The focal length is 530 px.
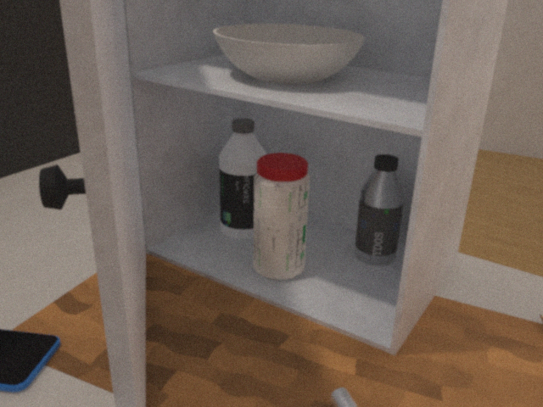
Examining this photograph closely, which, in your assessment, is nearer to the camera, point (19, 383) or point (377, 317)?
point (19, 383)

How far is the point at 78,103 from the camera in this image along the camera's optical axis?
11.23 inches

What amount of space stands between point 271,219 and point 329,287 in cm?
11.5

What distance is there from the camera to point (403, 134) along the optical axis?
698mm

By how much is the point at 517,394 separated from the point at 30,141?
88.3cm

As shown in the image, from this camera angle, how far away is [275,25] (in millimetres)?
685

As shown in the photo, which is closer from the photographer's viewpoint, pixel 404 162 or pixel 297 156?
pixel 297 156

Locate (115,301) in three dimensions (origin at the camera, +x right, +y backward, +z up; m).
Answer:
(-0.098, -0.341, -0.062)

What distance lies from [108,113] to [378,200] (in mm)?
417

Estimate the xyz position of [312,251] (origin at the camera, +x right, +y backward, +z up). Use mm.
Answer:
(57, -733, -67)

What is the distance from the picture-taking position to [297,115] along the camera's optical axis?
0.78 metres

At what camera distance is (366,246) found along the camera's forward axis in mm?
697

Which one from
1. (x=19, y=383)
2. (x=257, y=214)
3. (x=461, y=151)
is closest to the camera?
(x=19, y=383)

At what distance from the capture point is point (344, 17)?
689mm

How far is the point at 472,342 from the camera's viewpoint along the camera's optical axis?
57.4 centimetres

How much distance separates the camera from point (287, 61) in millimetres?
548

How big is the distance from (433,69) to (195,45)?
0.37 metres
